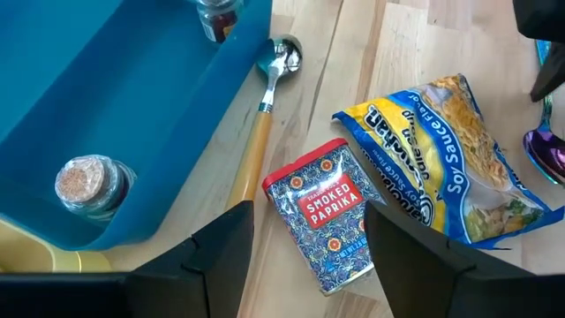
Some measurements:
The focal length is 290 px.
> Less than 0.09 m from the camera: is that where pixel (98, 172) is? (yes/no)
no
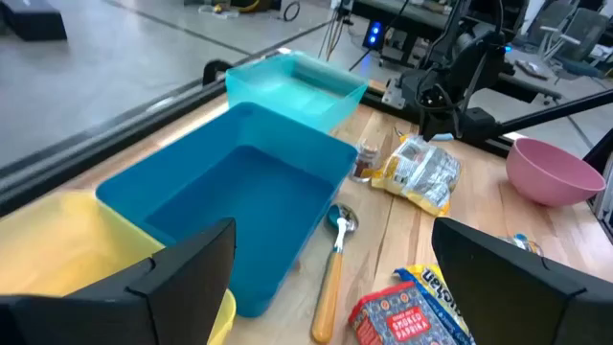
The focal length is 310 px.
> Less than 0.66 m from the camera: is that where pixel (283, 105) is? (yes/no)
yes
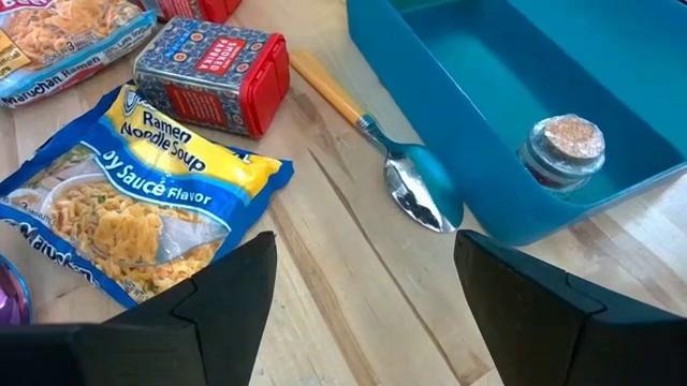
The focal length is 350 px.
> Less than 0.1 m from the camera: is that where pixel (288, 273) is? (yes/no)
no
